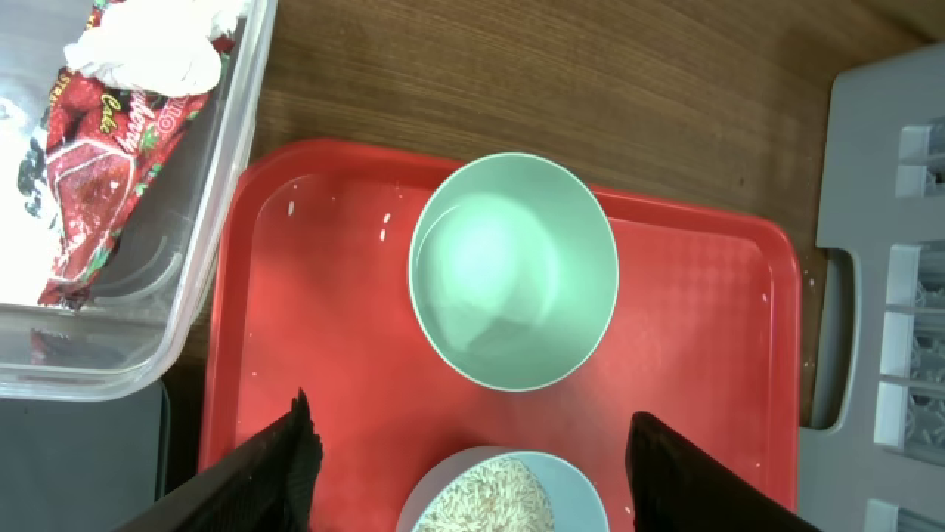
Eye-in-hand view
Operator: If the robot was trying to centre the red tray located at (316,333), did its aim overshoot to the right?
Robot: yes
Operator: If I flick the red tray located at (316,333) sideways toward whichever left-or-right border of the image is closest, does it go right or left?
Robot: left
